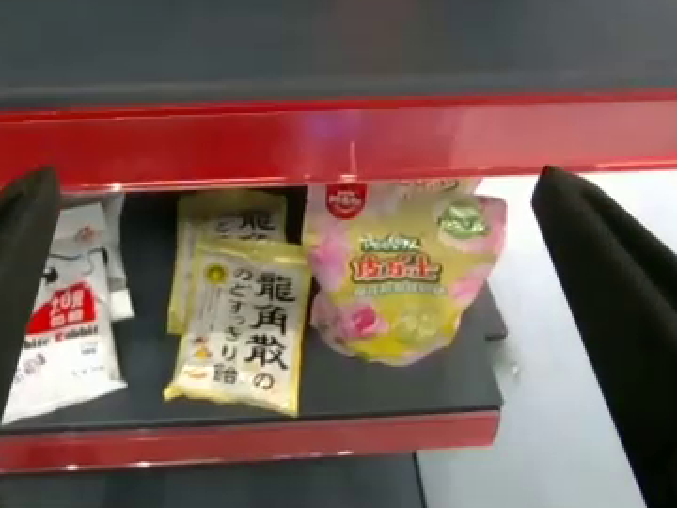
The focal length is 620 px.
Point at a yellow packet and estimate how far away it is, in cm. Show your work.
Position in the image: (241, 339)
Opposite edges: (191, 317), (302, 331)
Apparent span = √((302 − 191)² + (331 − 317)²) = 112 px
Physical span ≈ 11.8 cm
Distance = focal length × physical span ÷ apparent span = 620 × 11.8 ÷ 112 = 65.3 cm
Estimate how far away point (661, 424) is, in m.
0.088
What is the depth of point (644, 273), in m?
0.097
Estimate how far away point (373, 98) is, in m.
0.277
